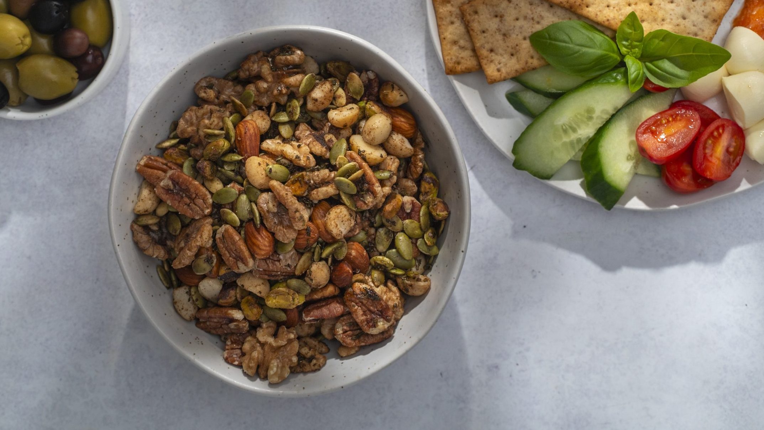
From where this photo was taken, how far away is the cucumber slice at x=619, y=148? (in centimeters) approximately 39.2 cm
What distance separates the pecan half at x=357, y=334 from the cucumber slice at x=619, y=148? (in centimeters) approximately 16.4 cm
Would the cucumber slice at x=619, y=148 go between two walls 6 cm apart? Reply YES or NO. YES
